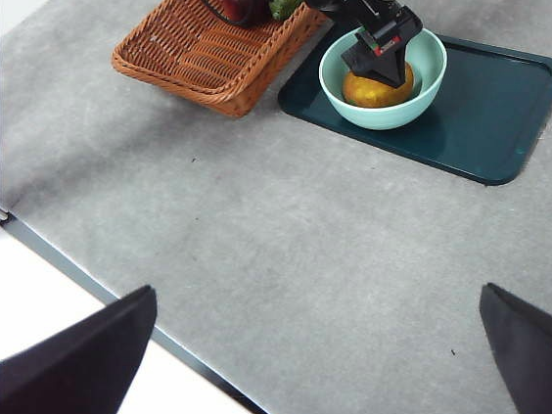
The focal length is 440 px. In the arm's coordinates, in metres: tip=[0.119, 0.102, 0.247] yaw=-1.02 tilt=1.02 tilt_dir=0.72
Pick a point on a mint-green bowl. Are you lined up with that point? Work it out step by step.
Mint-green bowl: pixel (426, 56)
Where the gripper would land if lowered vertically: below the picture
Error right in the picture ≈ 0.061 m
Error up in the picture ≈ 0.317 m
Picture right, in the arm's axes = (cos(yaw), sin(yaw)) = (cos(-1.02), sin(-1.02)) = (0.523, -0.852)
Picture up, in the arm's axes = (-sin(yaw), cos(yaw)) = (0.852, 0.523)
Move = error right × picture right + error up × picture up = 0.061 × (0.523, -0.852) + 0.317 × (0.852, 0.523) = (0.302, 0.114) m
Goal = tip + move = (0.119, 0.102) + (0.302, 0.114) = (0.421, 0.216) m
Length of the move = √(0.302² + 0.114²) = 0.323 m
Lined up (within 0.02 m)? 0.323 ≥ 0.02, so no
